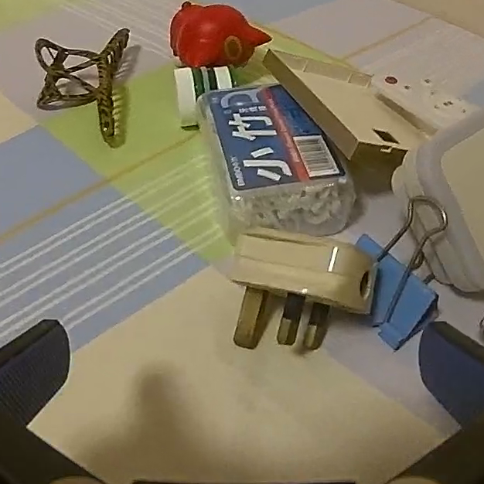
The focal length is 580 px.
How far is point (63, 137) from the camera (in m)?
0.309
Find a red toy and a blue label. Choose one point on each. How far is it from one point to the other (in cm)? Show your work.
Red toy: at (207, 35), depth ≈ 32.1 cm
Blue label: at (271, 144), depth ≈ 25.3 cm
Gap across the image ≈ 7.5 cm
Depth gap = 32.1 − 25.3 = 6.8 cm
Straight-line distance = √(gap across the image² + depth gap²) = √(7.5² + 6.8²) = 10.1 cm
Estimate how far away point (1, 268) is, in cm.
23.9
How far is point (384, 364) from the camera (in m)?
0.204
